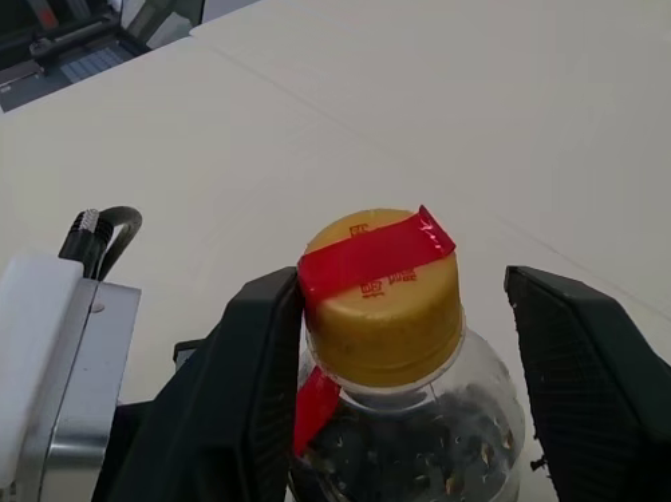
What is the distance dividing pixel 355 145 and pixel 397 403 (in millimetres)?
322

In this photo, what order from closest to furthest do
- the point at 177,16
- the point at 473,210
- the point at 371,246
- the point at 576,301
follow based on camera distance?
the point at 576,301, the point at 371,246, the point at 473,210, the point at 177,16

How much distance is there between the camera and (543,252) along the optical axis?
11.98 inches

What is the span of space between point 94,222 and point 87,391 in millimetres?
56

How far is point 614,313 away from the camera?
74mm

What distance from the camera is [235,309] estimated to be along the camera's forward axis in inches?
3.18

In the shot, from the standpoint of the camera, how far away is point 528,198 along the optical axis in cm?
33.8

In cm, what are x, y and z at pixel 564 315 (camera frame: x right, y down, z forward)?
(3.4, 0.9, 7.8)

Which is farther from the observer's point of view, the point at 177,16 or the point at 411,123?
the point at 177,16

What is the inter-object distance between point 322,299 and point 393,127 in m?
0.348

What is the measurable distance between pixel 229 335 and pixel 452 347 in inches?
1.70

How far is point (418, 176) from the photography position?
37.2cm

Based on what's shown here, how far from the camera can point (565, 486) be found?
0.252 ft

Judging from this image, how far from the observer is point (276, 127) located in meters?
0.446

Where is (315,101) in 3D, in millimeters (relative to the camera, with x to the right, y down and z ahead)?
(-18, -133, 468)

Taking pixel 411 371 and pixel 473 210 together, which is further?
pixel 473 210

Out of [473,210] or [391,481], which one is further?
[473,210]

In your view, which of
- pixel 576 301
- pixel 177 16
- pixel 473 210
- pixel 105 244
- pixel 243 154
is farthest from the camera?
pixel 177 16

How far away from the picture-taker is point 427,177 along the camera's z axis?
369 mm

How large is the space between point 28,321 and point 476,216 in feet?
0.911

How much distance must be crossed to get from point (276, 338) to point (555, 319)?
0.042m

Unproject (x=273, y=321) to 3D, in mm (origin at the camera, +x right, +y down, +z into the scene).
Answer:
(-9, 10, 78)

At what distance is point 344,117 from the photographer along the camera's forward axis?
442mm
